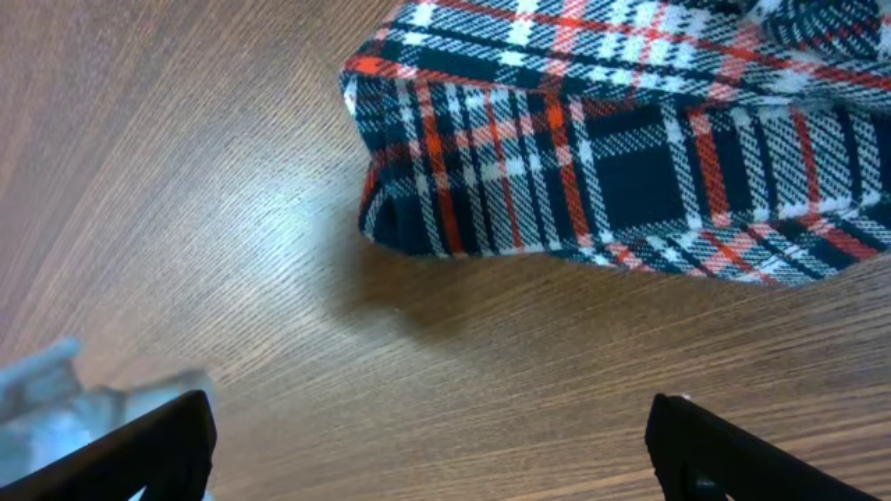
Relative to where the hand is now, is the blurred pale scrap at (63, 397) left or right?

Left.

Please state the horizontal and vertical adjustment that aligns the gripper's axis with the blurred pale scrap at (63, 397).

Left by 0.325 meters, down by 0.203 meters.

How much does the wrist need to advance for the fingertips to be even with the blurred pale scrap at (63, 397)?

About 0.221 meters.

